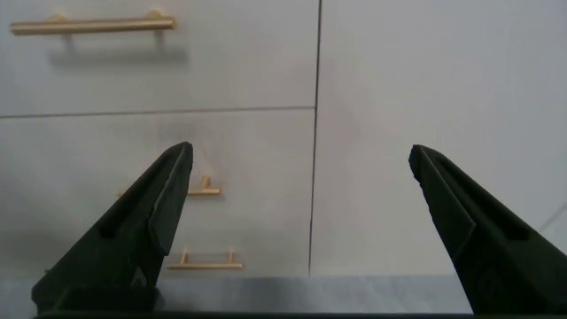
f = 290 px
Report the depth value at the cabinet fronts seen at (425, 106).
~37.6 cm.
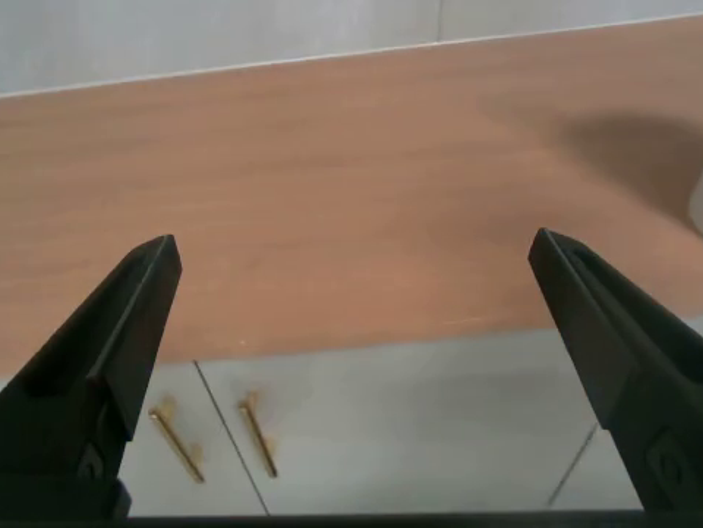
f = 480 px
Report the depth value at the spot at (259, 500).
~64.4 cm.
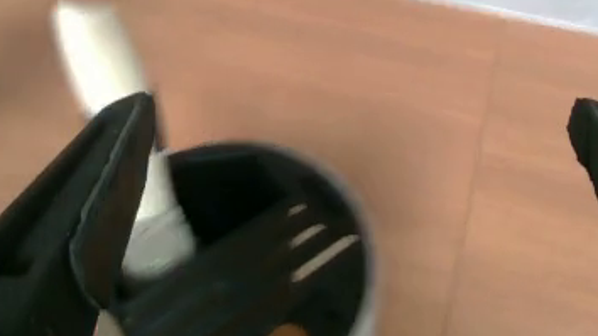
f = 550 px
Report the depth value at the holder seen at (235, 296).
~25.5 cm.
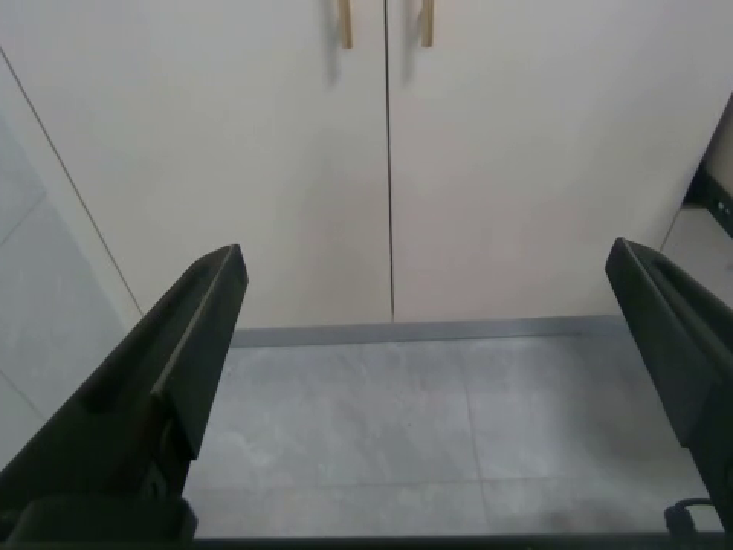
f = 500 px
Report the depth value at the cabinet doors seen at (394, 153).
~63.5 cm.
